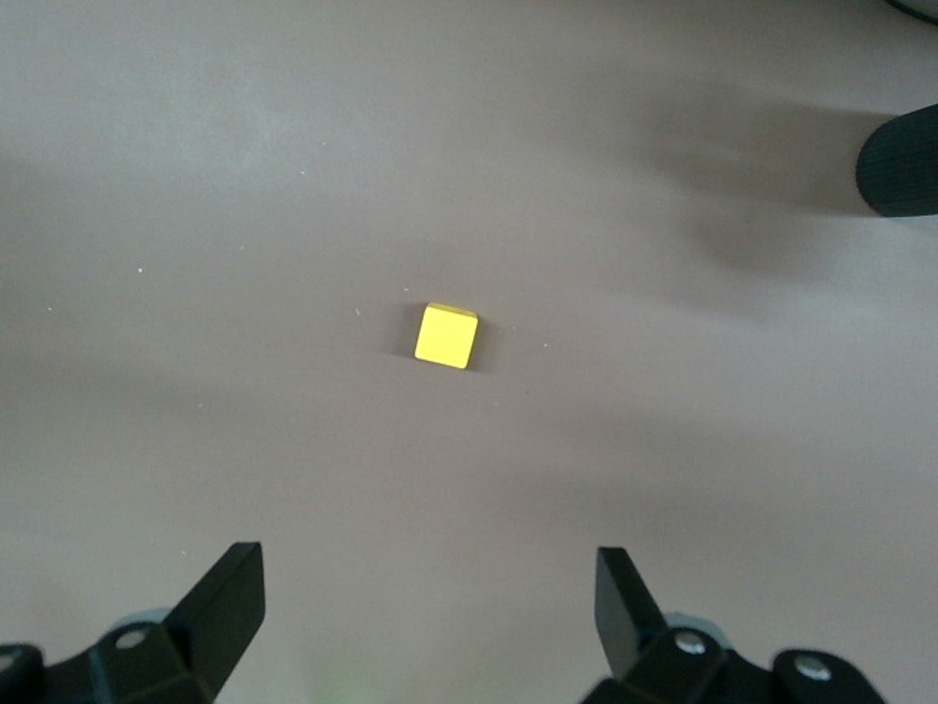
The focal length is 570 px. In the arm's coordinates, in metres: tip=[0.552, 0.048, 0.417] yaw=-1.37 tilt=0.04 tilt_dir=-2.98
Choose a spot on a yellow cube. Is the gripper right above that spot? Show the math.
Yellow cube: at (447, 338)
Going straight down, the gripper lands at: (457, 356)
Offset right in the picture ~ -0.009 m
Offset up in the picture ~ 0.018 m
Picture right, in the arm's axes = (cos(yaw), sin(yaw)) = (cos(-1.37), sin(-1.37)) = (0.199, -0.980)
Picture up, in the arm's axes = (-sin(yaw), cos(yaw)) = (0.980, 0.199)
Move = offset right * picture right + offset up * picture up = -0.009 * (0.199, -0.980) + 0.018 * (0.980, 0.199) = (0.016, 0.012) m
Goal = tip + move = (0.552, 0.048) + (0.016, 0.012) = (0.568, 0.060) m
Length of the move = sqrt(0.016**2 + 0.012**2) = 0.02000 m
Lined up (within 0.02 m)? 0.02000 >= 0.02, so no
